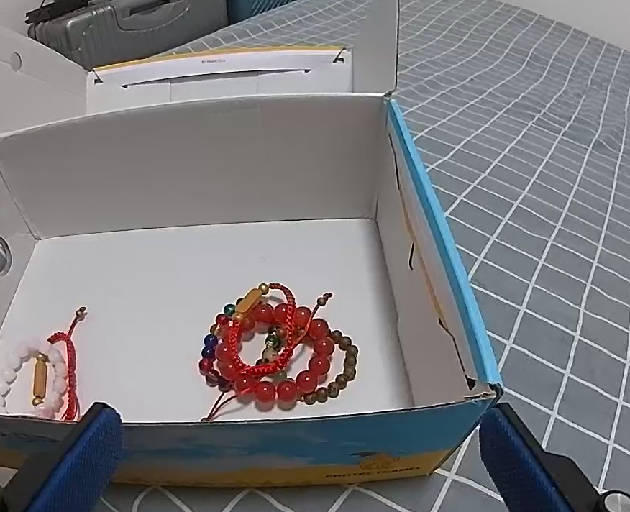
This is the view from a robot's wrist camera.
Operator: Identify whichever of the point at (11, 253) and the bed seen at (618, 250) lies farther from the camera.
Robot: the bed seen at (618, 250)
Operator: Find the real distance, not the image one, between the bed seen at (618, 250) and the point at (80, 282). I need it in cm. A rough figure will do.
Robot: 51 centimetres
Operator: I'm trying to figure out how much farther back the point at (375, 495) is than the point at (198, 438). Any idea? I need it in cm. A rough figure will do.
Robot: 6 centimetres
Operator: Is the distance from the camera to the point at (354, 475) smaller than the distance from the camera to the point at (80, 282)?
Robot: yes
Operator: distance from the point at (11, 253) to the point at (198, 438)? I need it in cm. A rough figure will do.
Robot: 29 centimetres
